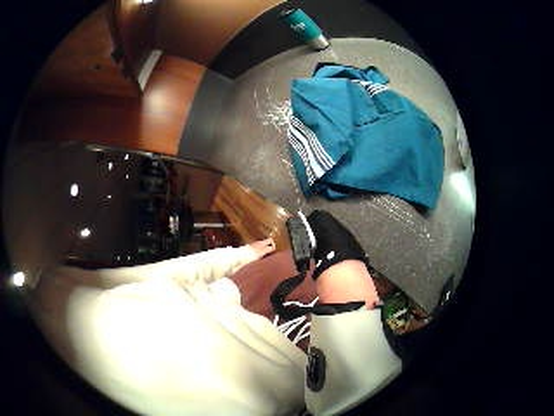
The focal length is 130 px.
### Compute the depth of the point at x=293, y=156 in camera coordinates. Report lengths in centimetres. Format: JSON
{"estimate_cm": 30.3}

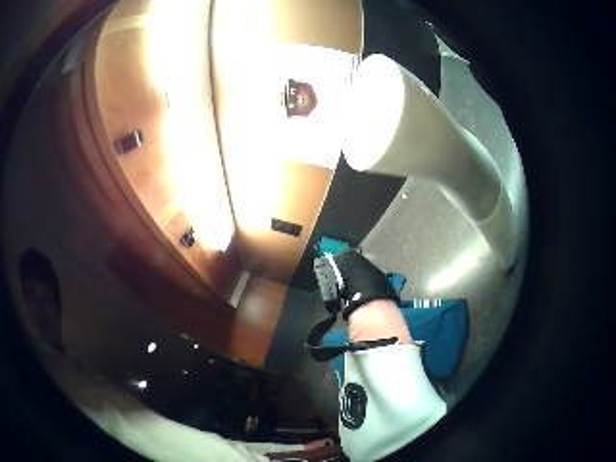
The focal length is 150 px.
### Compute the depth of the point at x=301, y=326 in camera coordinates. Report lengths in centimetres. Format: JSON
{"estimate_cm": 85.9}

